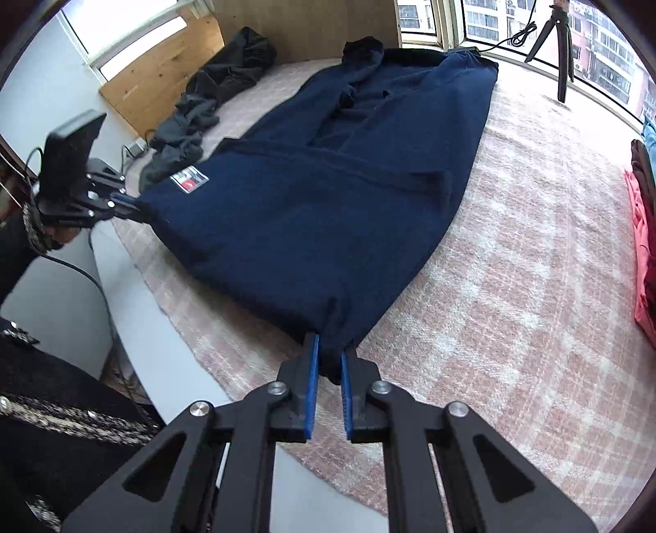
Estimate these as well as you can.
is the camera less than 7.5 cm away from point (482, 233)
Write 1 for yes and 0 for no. 0
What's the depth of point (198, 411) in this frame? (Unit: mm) Roughly 62 mm from the viewpoint.
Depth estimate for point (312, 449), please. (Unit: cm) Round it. It's about 13 cm away.
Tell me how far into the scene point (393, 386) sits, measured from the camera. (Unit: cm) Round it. It's about 8 cm away.
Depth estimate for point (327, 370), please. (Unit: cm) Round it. Approximately 12 cm.
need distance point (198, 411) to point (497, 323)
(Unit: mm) Straight line: 160 mm.
